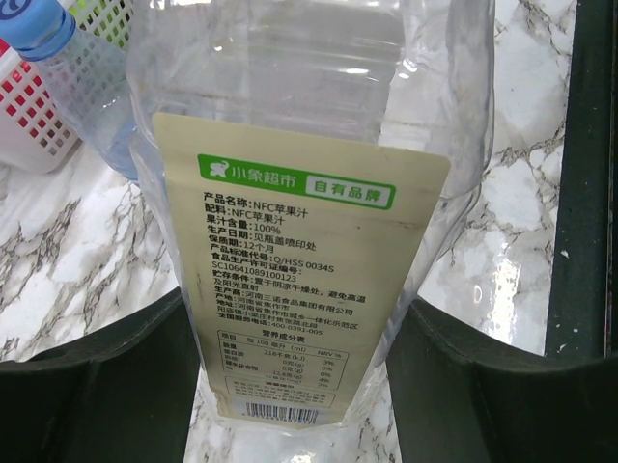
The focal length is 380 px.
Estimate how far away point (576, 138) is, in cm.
28.5
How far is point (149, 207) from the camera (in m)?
0.318
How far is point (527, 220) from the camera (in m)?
0.259
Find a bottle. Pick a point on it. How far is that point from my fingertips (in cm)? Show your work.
Where the fingertips would meet: pixel (295, 283), depth ≈ 14.9 cm
Bottle: pixel (80, 67), depth ≈ 19.0 cm
Forward = object depth − fingertip depth = 19.0 − 14.9 = 4.1 cm
Right of the fingertips ≈ -11.1 cm
Down from the fingertips ≈ -10.5 cm
Total distance = √(forward² + right² + down²) = √(4.1² + (-11.1)² + (-10.5)²) = 15.8 cm
